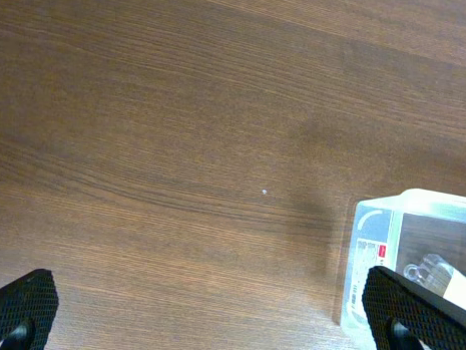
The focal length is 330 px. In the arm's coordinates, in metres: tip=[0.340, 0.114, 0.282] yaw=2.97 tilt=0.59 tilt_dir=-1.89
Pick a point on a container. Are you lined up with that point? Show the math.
Container: at (413, 225)
Where the gripper would land: (187, 230)
Error right in the picture ≈ 0.290 m
Error up in the picture ≈ 0.007 m
Picture right, in the arm's axes = (cos(yaw), sin(yaw)) = (cos(2.97), sin(2.97)) = (-0.985, 0.171)
Picture up, in the arm's axes = (-sin(yaw), cos(yaw)) = (-0.171, -0.985)
Move = error right × picture right + error up × picture up = 0.290 × (-0.985, 0.171) + 0.007 × (-0.171, -0.985) = (-0.287, 0.043) m
New position = tip + move = (0.340, 0.114) + (-0.287, 0.043) = (0.053, 0.157) m
Distance to move = √((-0.287)² + 0.043²) = 0.290 m
Lined up (within 0.02 m)? 0.290 ≥ 0.02, so no
